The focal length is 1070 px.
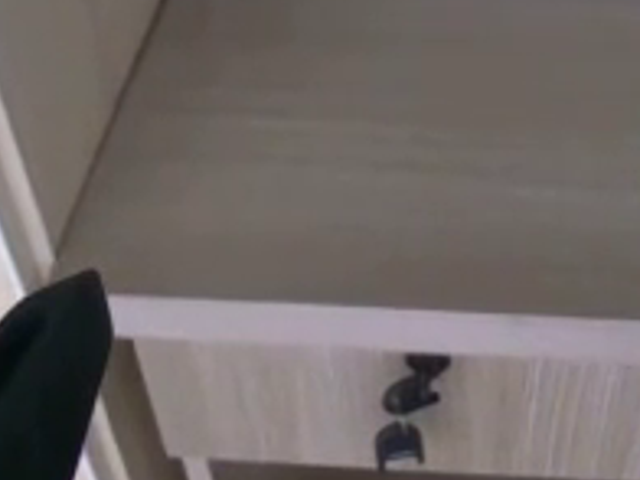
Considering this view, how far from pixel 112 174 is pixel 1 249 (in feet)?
0.300

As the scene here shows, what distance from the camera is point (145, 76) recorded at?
2.059 feet

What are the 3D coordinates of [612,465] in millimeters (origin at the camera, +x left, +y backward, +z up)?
(-162, -571, -125)

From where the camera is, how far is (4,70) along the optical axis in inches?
18.24

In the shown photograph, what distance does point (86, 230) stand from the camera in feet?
1.760

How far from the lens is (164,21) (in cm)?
66.8

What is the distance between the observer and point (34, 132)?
0.496m

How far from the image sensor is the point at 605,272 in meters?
0.497

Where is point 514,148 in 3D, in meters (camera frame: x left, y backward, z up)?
(-0.103, -0.566, 0.046)

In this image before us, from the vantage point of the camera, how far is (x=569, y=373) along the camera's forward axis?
1.719ft

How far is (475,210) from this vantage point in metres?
0.532

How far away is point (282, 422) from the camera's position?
57.1 cm

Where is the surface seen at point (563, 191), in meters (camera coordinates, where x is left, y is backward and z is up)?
(-0.124, -0.541, 0.023)
